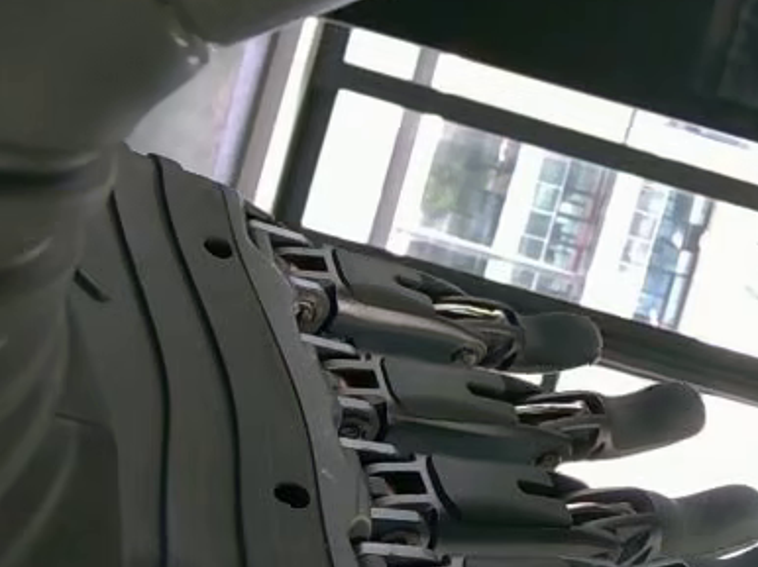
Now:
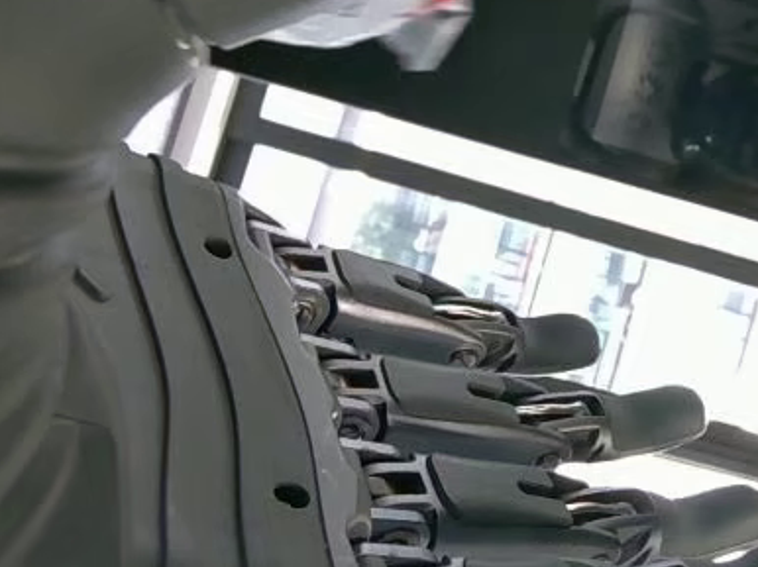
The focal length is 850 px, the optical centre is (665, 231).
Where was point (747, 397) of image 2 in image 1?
out of view
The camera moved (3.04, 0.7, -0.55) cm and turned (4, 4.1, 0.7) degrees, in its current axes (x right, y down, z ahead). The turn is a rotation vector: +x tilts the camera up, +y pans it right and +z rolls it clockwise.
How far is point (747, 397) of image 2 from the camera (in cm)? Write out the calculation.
Match in image 1: out of view, so can't triangulate
Depth by eye ~ 208.8 cm
